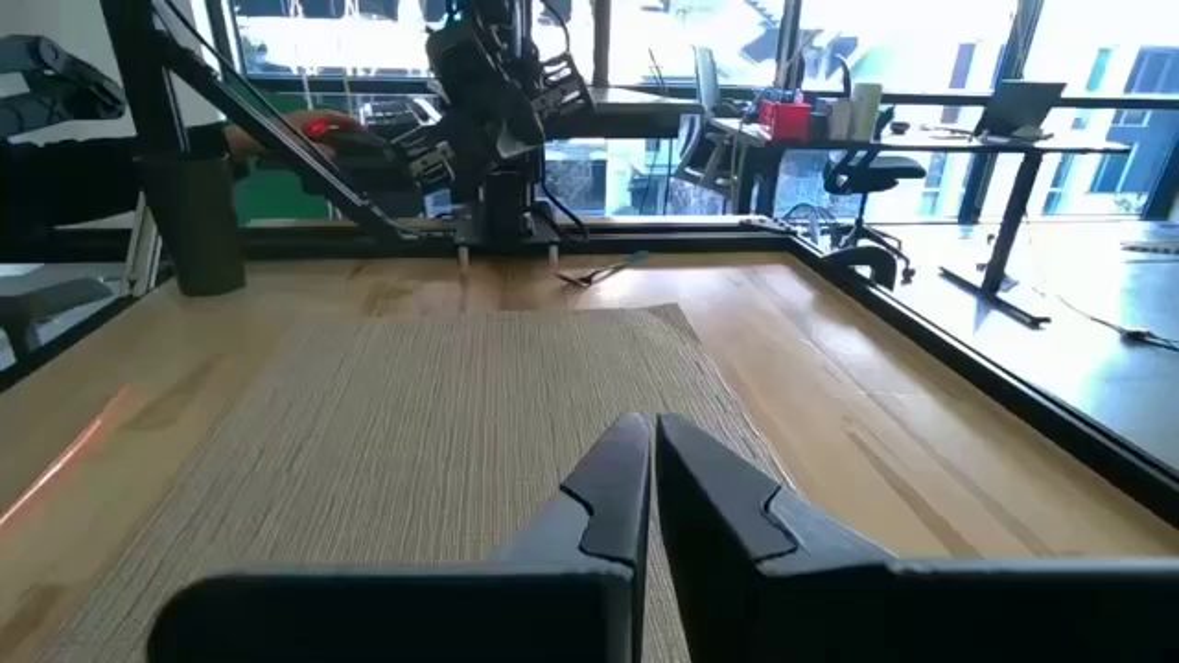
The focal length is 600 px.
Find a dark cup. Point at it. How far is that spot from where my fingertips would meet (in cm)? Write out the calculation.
Where the fingertips would meet: pixel (656, 436), depth ≈ 10.9 cm
Dark cup: pixel (186, 181), depth ≈ 55.0 cm
Forward = object depth − fingertip depth = 55.0 − 10.9 = 44.1 cm
Right of the fingertips ≈ -39.3 cm
Down from the fingertips ≈ -16.1 cm
Distance = √(forward² + right² + down²) = √(44.1² + (-39.3)² + (-16.1)²) = 61.2 cm
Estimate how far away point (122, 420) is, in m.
0.40
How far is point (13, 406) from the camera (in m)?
0.41
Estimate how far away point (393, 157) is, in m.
0.55
